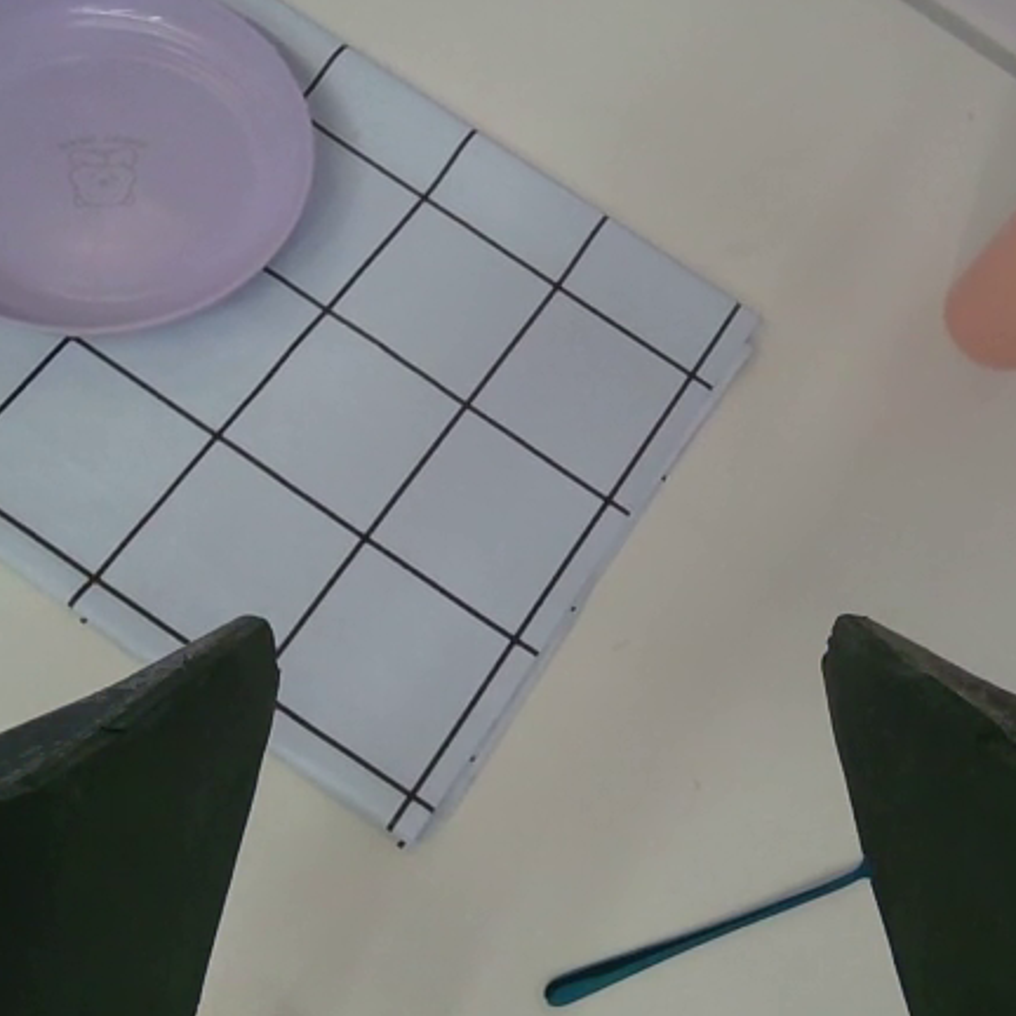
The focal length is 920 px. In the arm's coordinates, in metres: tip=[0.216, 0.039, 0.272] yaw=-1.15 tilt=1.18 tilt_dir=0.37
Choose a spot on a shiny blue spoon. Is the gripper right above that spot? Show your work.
Shiny blue spoon: pixel (607, 972)
Where the gripper would land: (470, 736)
Error right in the image: about 0.060 m
Error up in the image: about -0.098 m
Image right, in the arm's axes = (cos(yaw), sin(yaw)) = (cos(-1.15), sin(-1.15)) = (0.408, -0.913)
Image up, in the arm's axes = (-sin(yaw), cos(yaw)) = (0.913, 0.408)
Move = error right * image right + error up * image up = 0.060 * (0.408, -0.913) + (-0.098) * (0.913, 0.408) = (-0.065, -0.095) m
New position = tip + move = (0.216, 0.039) + (-0.065, -0.095) = (0.151, -0.056) m
Length of the move = sqrt((-0.065)^2 + (-0.095)^2) = 0.115 m
Lined up (within 0.02 m)? 0.115 >= 0.02, so no
